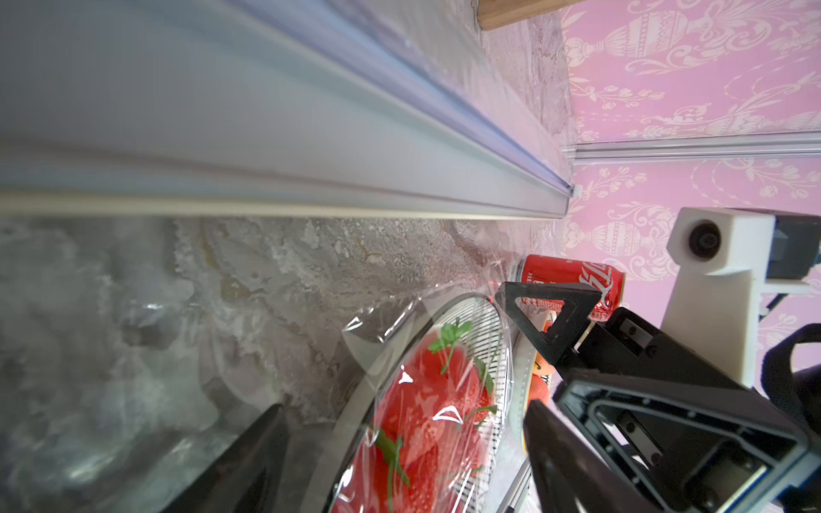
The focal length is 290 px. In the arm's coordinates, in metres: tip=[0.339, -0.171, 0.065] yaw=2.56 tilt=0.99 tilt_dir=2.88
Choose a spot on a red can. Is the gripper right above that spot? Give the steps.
Red can: at (537, 269)
Where the gripper would land: (308, 362)
Offset right in the image: about 0.323 m
Offset up in the image: about -0.029 m, after correcting for the viewing angle (in raw pixels, the point is above the landing spot)
Image right, in the arm's axes = (cos(yaw), sin(yaw)) = (cos(2.56), sin(2.56)) = (-0.836, 0.549)
Image up, in the arm's axes = (-sin(yaw), cos(yaw)) = (-0.549, -0.836)
Move = offset right * image right + offset up * image up = 0.323 * (-0.836, 0.549) + (-0.029) * (-0.549, -0.836) = (-0.254, 0.202) m
Target = tip + move = (0.339, -0.171) + (-0.254, 0.202) = (0.085, 0.031) m
Distance to move = sqrt((-0.254)^2 + 0.202^2) = 0.325 m
Lined up (within 0.02 m)? 0.325 >= 0.02, so no
